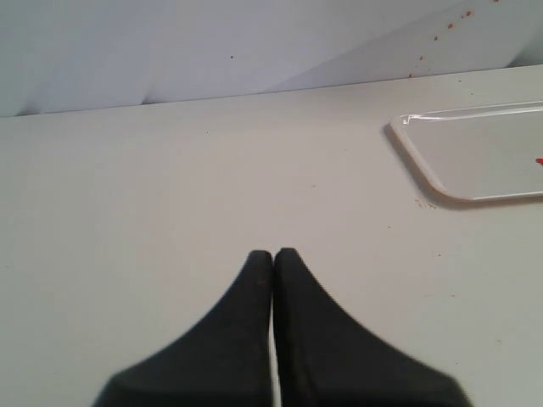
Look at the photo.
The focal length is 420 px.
Input: Depth reading at the tray near <474, 153> in meters? Format: JSON
Output: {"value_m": 0.477}
Input: Can you tell how far pixel <264, 41> is from the camera in meters? Format: JSON
Output: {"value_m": 0.606}
Input: camera distance: pixel <173, 20> less than pixel <332, 270>? Format: JSON
Output: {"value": false}
